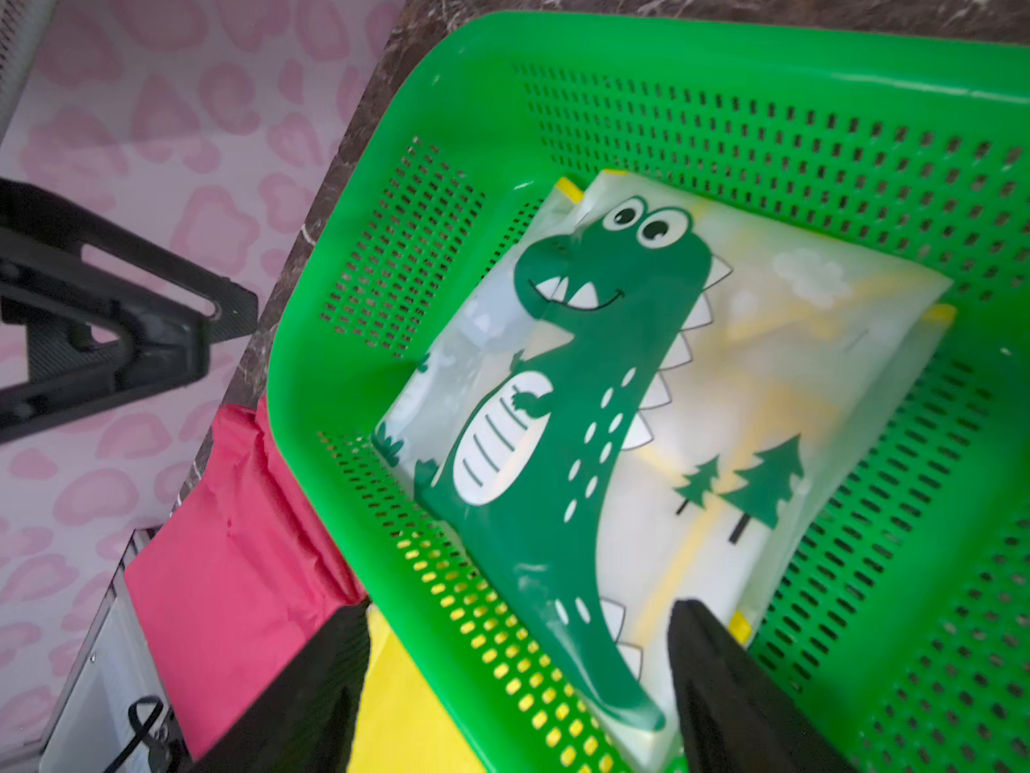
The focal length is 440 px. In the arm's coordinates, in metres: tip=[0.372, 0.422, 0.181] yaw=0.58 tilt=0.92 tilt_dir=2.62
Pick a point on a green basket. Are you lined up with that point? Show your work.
Green basket: pixel (951, 636)
Spot straight below the gripper: (636, 590)
Offset right in the picture ≈ 0.103 m
Offset up in the picture ≈ -0.015 m
Picture right, in the arm's axes = (cos(yaw), sin(yaw)) = (cos(0.58), sin(0.58)) = (0.836, 0.548)
Picture up, in the arm's axes = (-sin(yaw), cos(yaw)) = (-0.548, 0.836)
Move = offset right · picture right + offset up · picture up = 0.103 · (0.836, 0.548) + (-0.015) · (-0.548, 0.836) = (0.094, 0.044) m
Goal = tip + move = (0.372, 0.422) + (0.094, 0.044) = (0.466, 0.466) m
Distance to move = √(0.094² + 0.044²) = 0.104 m
Lined up (within 0.02 m)? 0.104 ≥ 0.02, so no
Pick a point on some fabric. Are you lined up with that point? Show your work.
Fabric: pixel (240, 576)
Spot straight below the gripper: (636, 590)
Offset right in the picture ≈ -0.328 m
Offset up in the picture ≈ -0.011 m (measured in the arm's xy plane; from this camera angle, the point appears above the landing spot)
Picture right, in the arm's axes = (cos(yaw), sin(yaw)) = (cos(0.58), sin(0.58)) = (0.836, 0.548)
Picture up, in the arm's axes = (-sin(yaw), cos(yaw)) = (-0.548, 0.836)
Move = offset right · picture right + offset up · picture up = -0.328 · (0.836, 0.548) + (-0.011) · (-0.548, 0.836) = (-0.268, -0.189) m
Goal = tip + move = (0.372, 0.422) + (-0.268, -0.189) = (0.104, 0.233) m
Distance to move = √((-0.268)² + (-0.189)²) = 0.328 m
Lined up (within 0.02 m)? 0.328 ≥ 0.02, so no
